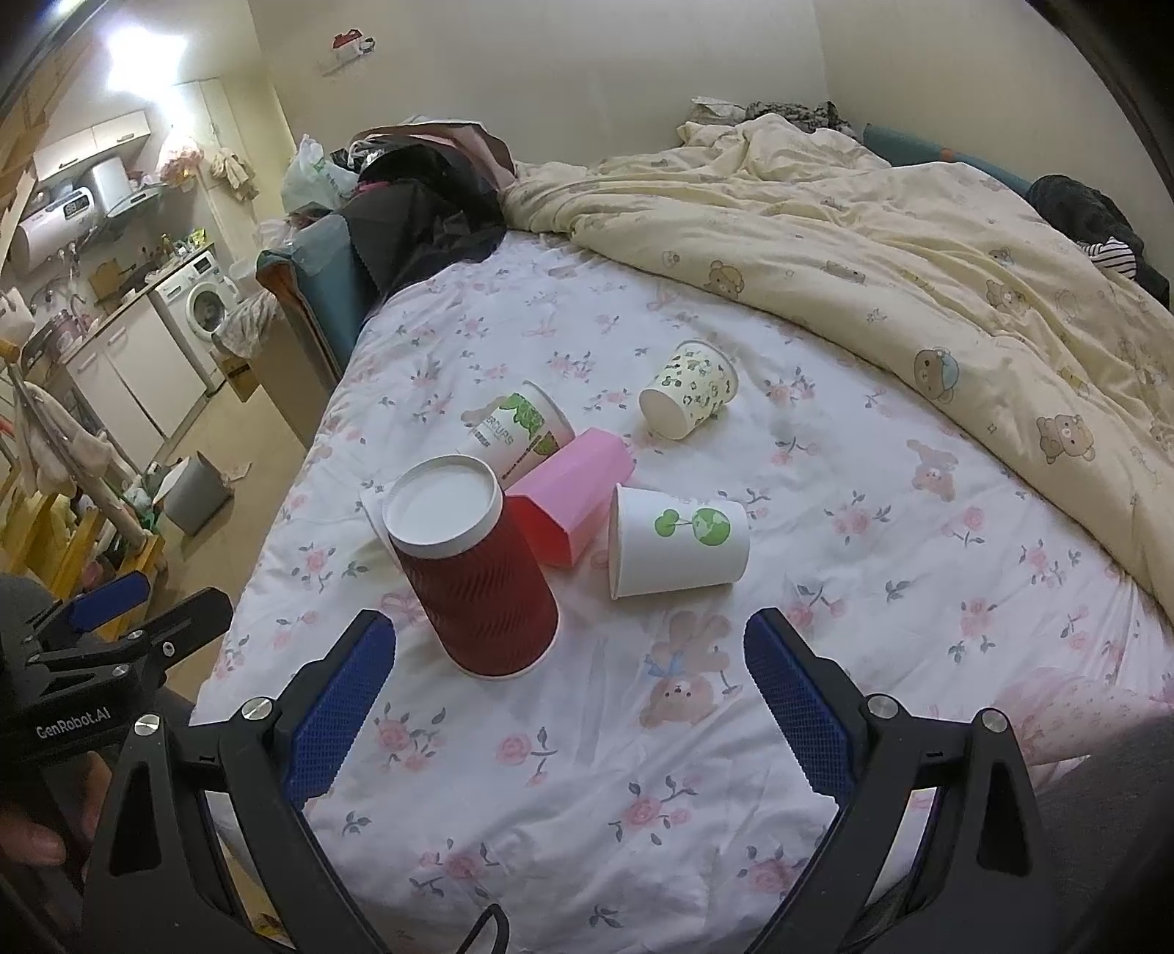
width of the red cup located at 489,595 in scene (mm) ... 64
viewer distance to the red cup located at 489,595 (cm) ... 21.6
